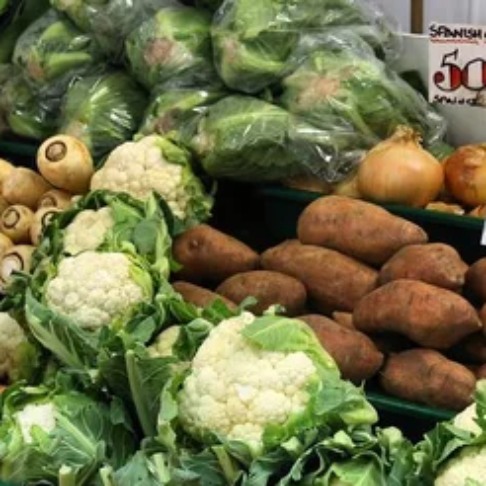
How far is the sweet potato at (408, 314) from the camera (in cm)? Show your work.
Edge pixels: (360, 299), (481, 328)
Actual size: about 25.5 cm
Apparent size = sqrt((481 - 360)^2 + (328 - 299)^2) = 124 px
Focal length: about 1390 px
Distance = focal length * actual size / apparent size = 1390 * 25.5 / 124 = 285.8 cm
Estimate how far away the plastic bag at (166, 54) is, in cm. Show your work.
Edge pixels: (124, 49), (211, 49)
Actual size: about 22.8 cm
Apparent size = 211 - 124 = 87 px
Distance = focal length * actual size / apparent size = 1390 * 22.8 / 87 = 364.3 cm
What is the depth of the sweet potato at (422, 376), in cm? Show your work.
Edge pixels: (383, 365), (475, 388)
Actual size: about 19.3 cm
Apparent size = sqrt((475 - 383)^2 + (388 - 365)^2) = 95 px
Distance = focal length * actual size / apparent size = 1390 * 19.3 / 95 = 282.4 cm
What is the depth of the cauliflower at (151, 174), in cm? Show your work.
Edge pixels: (100, 164), (213, 204)
Actual size: about 29.0 cm
Apparent size = sqrt((213 - 100)^2 + (204 - 164)^2) = 120 px
Distance = focal length * actual size / apparent size = 1390 * 29.0 / 120 = 335.9 cm
